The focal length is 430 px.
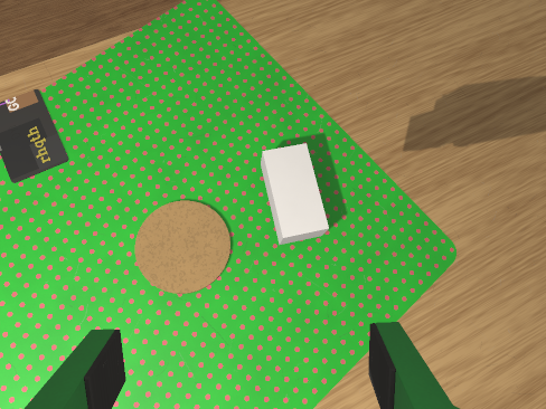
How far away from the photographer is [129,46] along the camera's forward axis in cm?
45.2

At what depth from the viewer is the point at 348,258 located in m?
0.410

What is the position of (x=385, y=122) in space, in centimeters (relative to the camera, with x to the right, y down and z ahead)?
(11.9, -8.7, 45.4)

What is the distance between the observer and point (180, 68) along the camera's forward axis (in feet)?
1.477

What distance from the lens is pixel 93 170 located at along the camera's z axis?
0.413 meters

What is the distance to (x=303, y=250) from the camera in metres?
0.409

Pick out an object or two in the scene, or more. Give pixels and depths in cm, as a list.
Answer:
- block (293, 193): 38.8 cm
- coaster (182, 247): 39.6 cm
- card (25, 135): 41.6 cm

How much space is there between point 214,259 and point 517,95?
0.380 m

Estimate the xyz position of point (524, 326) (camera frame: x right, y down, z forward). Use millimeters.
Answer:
(238, 116, 407)

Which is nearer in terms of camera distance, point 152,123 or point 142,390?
point 142,390

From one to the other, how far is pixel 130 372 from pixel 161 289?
7.2 cm

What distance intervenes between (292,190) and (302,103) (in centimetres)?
11.4

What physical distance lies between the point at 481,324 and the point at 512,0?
0.389 meters

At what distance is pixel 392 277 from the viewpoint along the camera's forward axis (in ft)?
1.341

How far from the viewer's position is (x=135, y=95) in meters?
0.438

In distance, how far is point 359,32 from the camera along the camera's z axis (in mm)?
482
